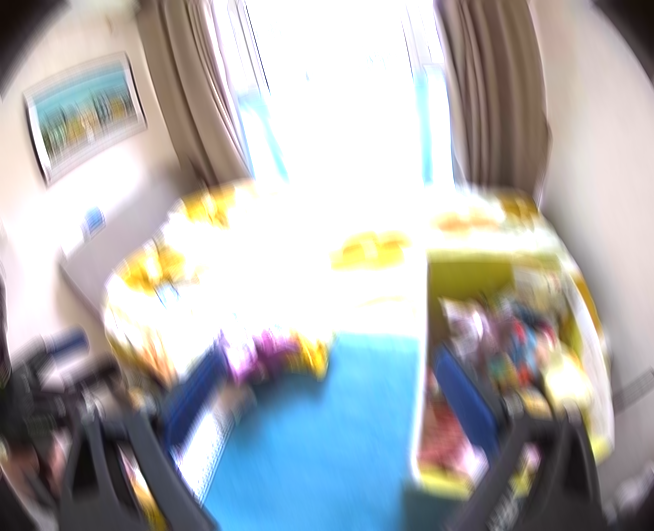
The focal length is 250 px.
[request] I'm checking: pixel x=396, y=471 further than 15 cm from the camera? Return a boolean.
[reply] true
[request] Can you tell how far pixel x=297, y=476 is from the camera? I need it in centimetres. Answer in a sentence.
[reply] It's roughly 25.9 cm from the lens.
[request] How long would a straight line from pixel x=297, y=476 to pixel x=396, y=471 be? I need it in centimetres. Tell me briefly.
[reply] Close to 13.1 cm.
